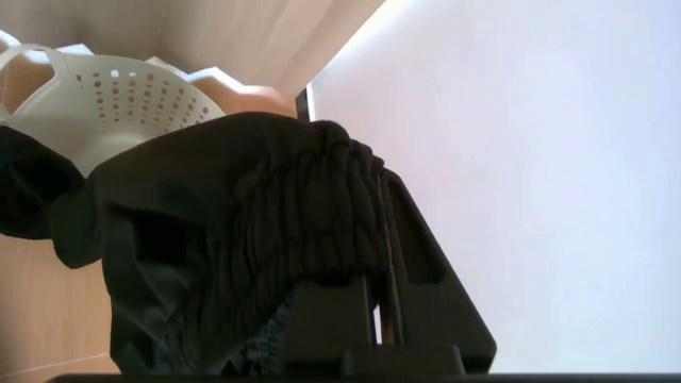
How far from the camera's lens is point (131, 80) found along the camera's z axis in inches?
31.76

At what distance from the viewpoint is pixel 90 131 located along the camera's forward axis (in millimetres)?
875

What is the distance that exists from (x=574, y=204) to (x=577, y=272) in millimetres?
106

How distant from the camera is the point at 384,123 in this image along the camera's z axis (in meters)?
0.935

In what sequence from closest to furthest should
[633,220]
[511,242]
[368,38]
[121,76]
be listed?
[633,220]
[511,242]
[121,76]
[368,38]

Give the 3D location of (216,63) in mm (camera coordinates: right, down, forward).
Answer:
(-392, -417, 1111)

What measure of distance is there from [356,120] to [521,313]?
671mm

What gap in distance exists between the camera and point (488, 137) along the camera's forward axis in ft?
2.195

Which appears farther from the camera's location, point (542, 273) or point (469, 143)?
point (469, 143)

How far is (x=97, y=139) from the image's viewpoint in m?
0.911

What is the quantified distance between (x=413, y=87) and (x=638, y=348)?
0.644 meters

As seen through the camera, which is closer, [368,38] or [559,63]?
[559,63]

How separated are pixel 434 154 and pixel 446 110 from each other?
101 millimetres

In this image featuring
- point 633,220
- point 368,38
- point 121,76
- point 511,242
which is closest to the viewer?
point 633,220

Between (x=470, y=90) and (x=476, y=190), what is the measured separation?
206 mm

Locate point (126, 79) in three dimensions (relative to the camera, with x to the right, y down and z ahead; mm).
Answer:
(-495, -265, 801)

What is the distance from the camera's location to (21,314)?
77.7cm

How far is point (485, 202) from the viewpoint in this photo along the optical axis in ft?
2.192

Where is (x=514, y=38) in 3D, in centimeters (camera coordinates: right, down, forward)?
(32.3, -28.1, 62.6)

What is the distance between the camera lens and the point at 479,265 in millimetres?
672

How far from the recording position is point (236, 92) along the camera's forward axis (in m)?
1.158

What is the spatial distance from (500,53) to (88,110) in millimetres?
911
